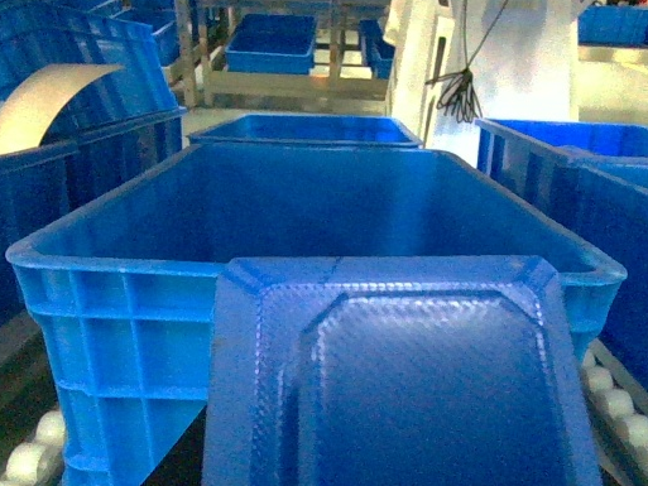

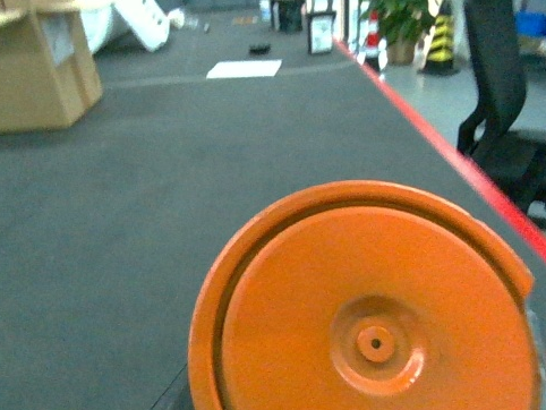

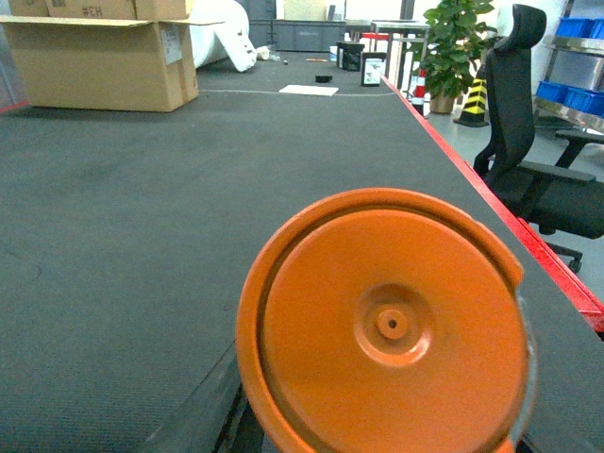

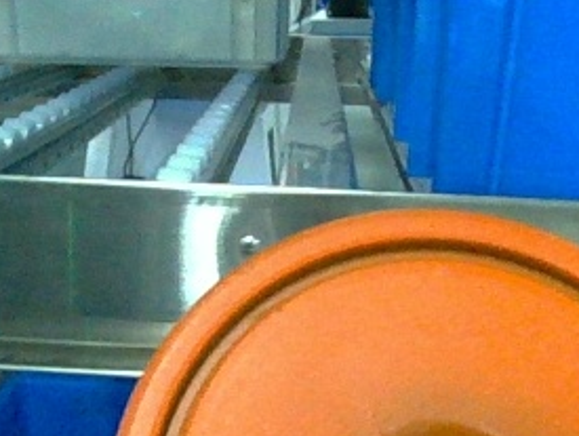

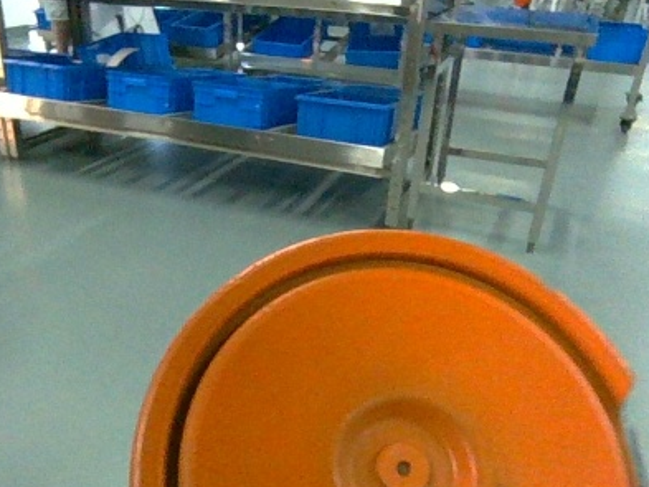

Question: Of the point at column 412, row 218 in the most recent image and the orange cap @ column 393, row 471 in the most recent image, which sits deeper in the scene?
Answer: point at column 412, row 218 in the most recent image

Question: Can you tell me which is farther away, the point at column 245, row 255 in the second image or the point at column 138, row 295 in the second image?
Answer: point at column 138, row 295 in the second image

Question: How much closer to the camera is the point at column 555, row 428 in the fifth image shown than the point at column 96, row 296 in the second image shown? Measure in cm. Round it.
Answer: 46

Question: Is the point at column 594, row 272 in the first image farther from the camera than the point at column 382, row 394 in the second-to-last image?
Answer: yes

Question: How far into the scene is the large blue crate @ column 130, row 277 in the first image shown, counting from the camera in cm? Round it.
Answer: 24

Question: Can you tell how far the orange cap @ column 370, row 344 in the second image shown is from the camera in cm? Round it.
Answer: 6

